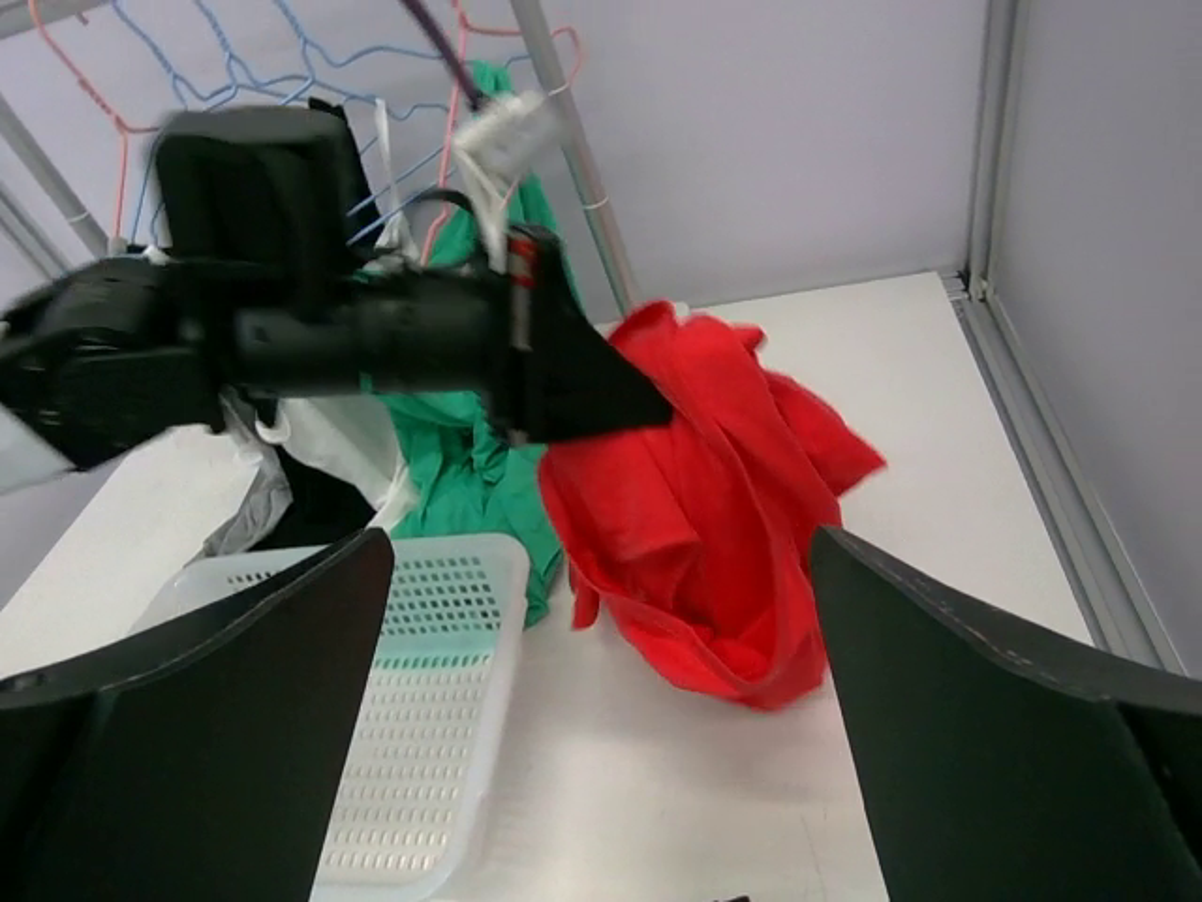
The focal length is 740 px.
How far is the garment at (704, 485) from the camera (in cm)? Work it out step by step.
True size ~ 19.7 cm
Edge pixels: (654, 666), (749, 328)
Size in the image = sqrt((749 - 654)**2 + (666 - 328)**2) = 351 px
Distance = focal length * true size / size in the image = 740 * 19.7 / 351 = 41.5 cm
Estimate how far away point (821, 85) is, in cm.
76.4
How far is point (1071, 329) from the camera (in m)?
0.653
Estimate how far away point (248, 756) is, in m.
0.092
